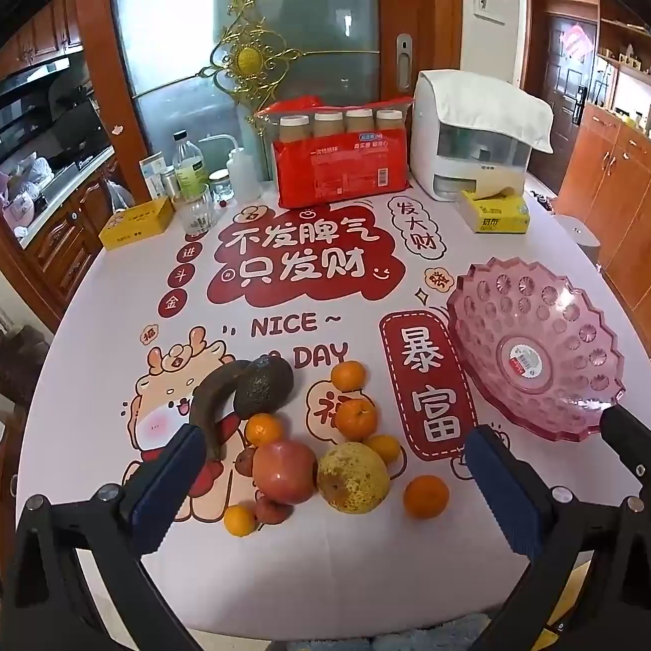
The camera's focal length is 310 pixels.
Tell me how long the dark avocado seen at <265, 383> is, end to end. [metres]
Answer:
about 0.083 m
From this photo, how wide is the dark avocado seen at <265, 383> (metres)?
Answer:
about 0.058 m
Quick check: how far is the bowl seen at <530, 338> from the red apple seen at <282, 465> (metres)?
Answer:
about 0.378 m
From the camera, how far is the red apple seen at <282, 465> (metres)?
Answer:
about 0.264 m
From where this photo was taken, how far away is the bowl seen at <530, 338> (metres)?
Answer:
about 0.388 m
